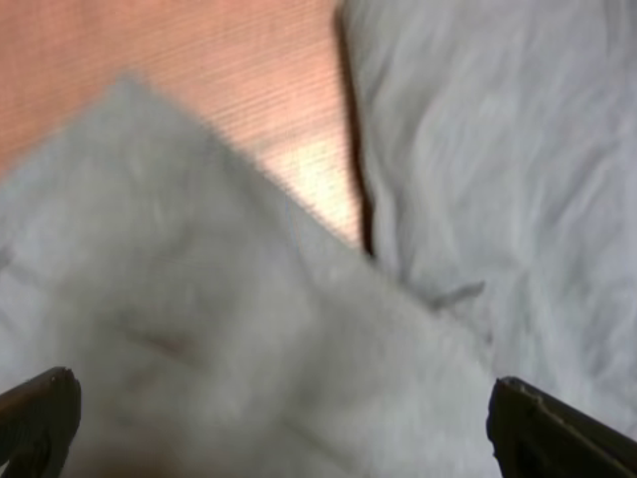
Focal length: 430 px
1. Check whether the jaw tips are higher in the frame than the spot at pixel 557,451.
yes
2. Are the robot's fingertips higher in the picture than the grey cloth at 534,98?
no
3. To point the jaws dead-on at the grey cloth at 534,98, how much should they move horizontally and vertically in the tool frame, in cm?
right: 14.3 cm; up: 3.7 cm
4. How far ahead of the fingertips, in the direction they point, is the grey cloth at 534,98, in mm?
around 187 mm
